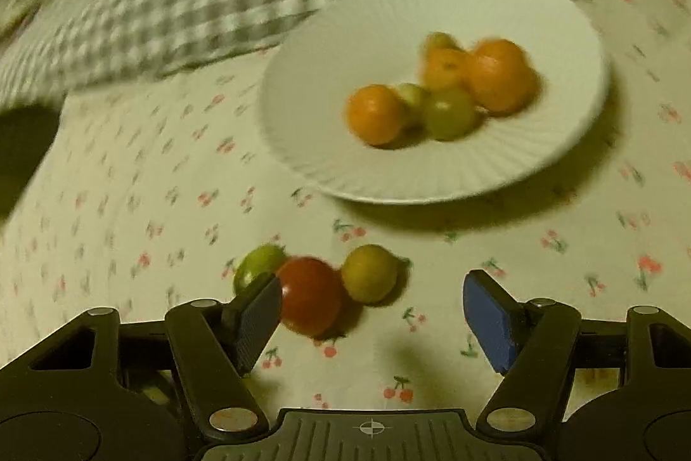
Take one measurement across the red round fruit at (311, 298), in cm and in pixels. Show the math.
Real size ≈ 3.9 cm
Edges: (308, 257), (315, 337)
Size in the image = √((315 − 308)² + (337 − 257)²) = 80 px
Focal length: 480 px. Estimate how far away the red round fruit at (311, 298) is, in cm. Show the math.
Distance = focal length × real size ÷ size in the image = 480 × 3.9 ÷ 80 = 23.4 cm
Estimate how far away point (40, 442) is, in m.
0.043
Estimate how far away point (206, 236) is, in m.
0.294
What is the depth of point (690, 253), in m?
0.190
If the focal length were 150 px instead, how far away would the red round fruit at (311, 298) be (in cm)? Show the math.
Distance = focal length × real size ÷ size in the image = 150 × 3.9 ÷ 80 = 7.3 cm
